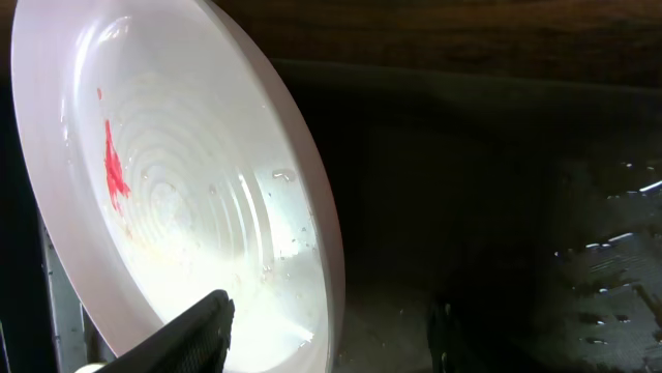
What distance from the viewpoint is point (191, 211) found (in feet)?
0.441

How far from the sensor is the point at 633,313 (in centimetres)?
7.4

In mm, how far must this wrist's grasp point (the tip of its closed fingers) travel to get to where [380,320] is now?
24

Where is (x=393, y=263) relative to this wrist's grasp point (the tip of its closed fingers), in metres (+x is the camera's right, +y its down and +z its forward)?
(0.020, -0.011, 0.008)

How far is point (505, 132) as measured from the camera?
0.082m

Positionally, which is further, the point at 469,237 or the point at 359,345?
the point at 359,345

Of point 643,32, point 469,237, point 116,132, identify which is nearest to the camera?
point 643,32

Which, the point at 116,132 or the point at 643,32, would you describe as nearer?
the point at 643,32

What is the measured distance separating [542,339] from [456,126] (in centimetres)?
5.8

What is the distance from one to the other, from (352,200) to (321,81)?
0.129 ft

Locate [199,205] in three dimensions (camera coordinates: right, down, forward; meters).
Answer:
(-0.050, 0.008, 0.131)

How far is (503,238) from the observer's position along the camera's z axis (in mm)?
86

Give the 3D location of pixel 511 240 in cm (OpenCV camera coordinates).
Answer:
(4.7, 1.4, 8.5)

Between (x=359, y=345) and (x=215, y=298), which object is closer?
(x=215, y=298)

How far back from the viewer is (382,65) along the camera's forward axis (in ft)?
0.315

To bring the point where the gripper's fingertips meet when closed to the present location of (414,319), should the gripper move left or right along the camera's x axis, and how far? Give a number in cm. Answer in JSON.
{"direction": "right", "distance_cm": 2.7}

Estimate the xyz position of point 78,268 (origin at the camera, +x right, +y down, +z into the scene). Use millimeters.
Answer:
(-132, 44, 175)

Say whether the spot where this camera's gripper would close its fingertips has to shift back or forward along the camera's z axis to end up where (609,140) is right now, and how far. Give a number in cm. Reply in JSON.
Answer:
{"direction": "back", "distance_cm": 2.3}

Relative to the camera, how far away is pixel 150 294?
6.79 inches

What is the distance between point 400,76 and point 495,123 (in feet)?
0.093

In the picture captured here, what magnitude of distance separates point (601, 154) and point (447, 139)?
33 millimetres

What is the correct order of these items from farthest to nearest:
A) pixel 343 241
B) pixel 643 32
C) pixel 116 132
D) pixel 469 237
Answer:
pixel 116 132 → pixel 343 241 → pixel 469 237 → pixel 643 32

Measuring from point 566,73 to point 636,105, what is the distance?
0.015 m

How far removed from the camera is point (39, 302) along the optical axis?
0.233 metres

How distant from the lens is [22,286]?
0.222 metres

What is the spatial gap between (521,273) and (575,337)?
1.9cm

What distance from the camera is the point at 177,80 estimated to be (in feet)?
0.380
